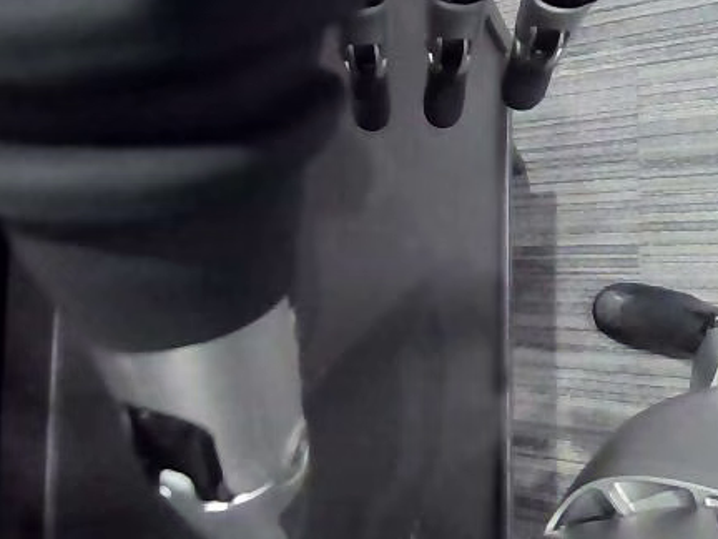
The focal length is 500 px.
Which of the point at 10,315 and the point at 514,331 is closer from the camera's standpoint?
the point at 10,315

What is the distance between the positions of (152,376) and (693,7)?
744 millimetres

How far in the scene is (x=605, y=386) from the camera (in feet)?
2.003

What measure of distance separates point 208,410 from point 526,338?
25.13 inches

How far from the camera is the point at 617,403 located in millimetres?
603

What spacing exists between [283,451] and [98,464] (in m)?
0.030

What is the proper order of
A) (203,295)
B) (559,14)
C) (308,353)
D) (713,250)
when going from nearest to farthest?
1. (203,295)
2. (559,14)
3. (308,353)
4. (713,250)

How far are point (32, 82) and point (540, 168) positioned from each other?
2.247ft

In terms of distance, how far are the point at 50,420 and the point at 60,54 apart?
0.192 ft

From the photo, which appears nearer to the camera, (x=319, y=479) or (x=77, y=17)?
(x=77, y=17)

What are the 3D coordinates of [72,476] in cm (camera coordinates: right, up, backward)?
(-4.4, -3.2, -8.2)

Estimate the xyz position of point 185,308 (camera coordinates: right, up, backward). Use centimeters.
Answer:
(-2.2, -0.5, -6.4)

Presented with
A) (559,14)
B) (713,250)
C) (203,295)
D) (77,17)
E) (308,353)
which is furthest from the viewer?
(713,250)

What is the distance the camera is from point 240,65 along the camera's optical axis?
49 mm

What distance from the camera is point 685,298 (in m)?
0.565

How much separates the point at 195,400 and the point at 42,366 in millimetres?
24

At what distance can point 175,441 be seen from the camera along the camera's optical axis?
7.8 centimetres

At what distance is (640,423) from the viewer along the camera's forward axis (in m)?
0.202

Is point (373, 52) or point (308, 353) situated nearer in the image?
point (373, 52)

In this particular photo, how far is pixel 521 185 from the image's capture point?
2.207 feet

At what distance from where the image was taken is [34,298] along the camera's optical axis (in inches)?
2.93

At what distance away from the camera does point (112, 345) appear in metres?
0.065

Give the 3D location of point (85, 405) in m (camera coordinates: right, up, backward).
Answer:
(-0.043, -0.021, -0.084)
